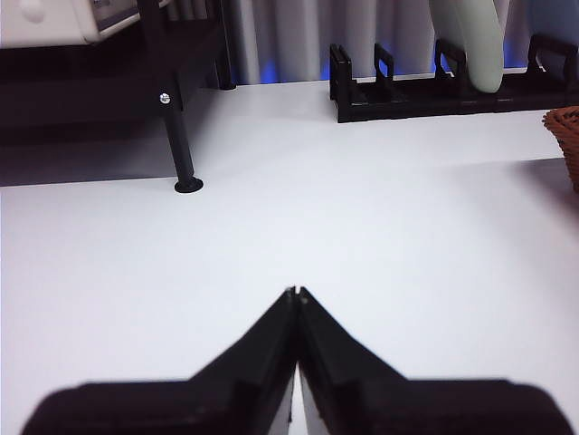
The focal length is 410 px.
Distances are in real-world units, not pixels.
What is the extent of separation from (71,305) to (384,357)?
0.209 metres

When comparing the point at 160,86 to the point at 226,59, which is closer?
the point at 160,86

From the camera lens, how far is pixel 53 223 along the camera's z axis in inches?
14.69

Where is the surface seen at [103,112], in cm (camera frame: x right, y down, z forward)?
(-16.5, -9.0, 35.5)

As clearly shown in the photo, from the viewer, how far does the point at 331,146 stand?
491mm

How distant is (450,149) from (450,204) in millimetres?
122

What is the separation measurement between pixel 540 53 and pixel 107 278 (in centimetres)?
65.5

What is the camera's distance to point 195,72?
0.443 metres

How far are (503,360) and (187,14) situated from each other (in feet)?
2.253

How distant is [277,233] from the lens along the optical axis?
1.125 feet

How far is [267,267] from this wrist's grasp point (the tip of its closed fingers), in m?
0.174

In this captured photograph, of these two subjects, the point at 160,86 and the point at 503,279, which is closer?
the point at 503,279

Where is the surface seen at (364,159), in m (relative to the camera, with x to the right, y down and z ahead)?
(0.075, -0.064, 0.455)

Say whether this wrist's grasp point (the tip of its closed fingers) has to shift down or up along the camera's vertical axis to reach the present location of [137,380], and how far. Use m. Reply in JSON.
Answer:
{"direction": "down", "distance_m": 0.063}

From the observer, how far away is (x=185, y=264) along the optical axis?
12.35 inches

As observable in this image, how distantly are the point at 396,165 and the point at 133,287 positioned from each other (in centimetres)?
28.7

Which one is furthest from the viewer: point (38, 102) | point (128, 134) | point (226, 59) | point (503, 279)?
point (226, 59)

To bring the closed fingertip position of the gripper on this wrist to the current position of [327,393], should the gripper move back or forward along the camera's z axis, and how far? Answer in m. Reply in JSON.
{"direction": "back", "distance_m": 0.055}

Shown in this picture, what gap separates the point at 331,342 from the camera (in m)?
0.093

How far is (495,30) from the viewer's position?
0.484 m

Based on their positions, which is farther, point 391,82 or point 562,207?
point 391,82

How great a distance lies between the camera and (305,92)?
2.236 feet

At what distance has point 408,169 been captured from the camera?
42.8cm

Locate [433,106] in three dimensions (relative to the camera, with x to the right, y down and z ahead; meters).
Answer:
(0.185, -0.150, 0.554)

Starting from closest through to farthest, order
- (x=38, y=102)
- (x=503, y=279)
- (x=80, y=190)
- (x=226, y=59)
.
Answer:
1. (x=503, y=279)
2. (x=38, y=102)
3. (x=80, y=190)
4. (x=226, y=59)

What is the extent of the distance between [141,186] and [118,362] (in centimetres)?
22.7

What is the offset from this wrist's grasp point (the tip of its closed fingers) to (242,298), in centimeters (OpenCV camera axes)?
(-3.6, 2.8, 14.7)
